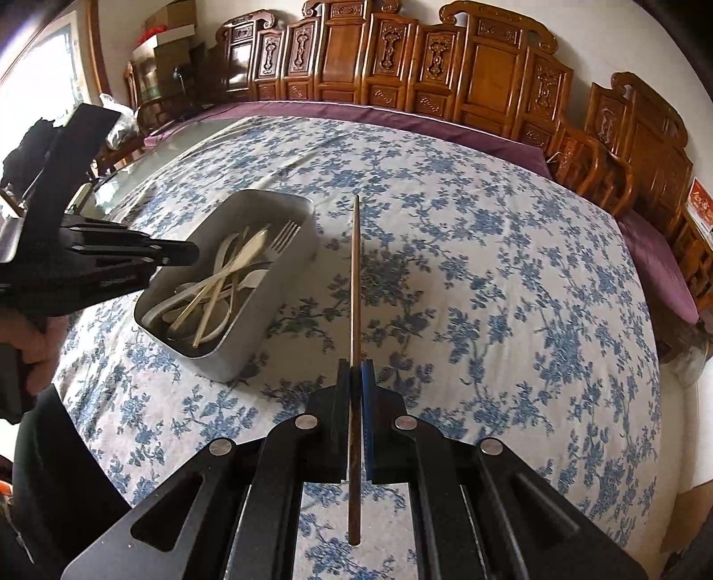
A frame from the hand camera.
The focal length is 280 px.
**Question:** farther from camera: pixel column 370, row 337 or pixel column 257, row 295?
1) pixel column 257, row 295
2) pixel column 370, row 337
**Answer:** 2

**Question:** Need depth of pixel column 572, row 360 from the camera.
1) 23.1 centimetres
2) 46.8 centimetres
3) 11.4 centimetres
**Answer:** 1

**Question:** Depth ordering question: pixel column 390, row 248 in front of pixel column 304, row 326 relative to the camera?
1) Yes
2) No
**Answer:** 2

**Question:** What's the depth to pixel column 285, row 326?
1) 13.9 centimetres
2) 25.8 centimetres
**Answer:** 2

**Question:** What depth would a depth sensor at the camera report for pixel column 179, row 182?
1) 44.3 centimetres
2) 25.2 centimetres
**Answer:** 1

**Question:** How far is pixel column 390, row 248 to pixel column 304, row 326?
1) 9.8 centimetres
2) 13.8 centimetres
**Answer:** 2

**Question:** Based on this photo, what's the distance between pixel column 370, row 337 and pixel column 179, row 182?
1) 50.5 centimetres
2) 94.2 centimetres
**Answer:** 1

